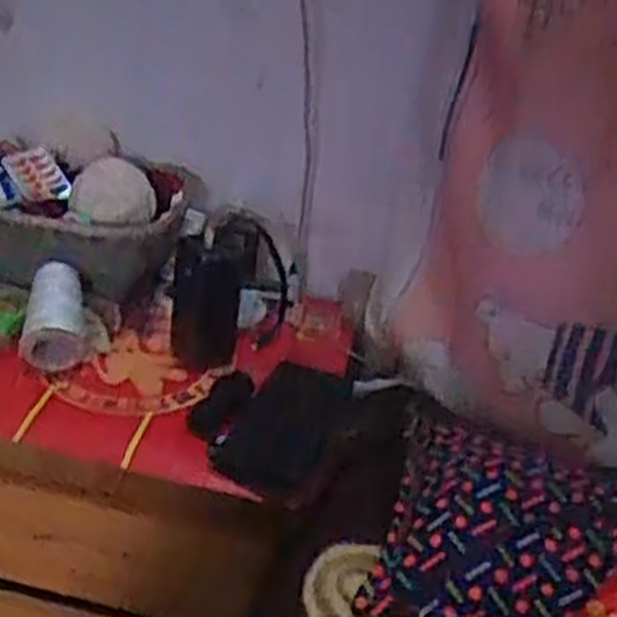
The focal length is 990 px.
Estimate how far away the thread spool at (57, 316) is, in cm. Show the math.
Edges: (70, 265), (46, 373)
Physical span ≈ 11.0 cm
Span in pixels = √((70 - 46)² + (373 - 265)²) = 111 px
Distance = focal length × physical span / span in pixels = 990 × 11.0 / 111 = 98.1 cm
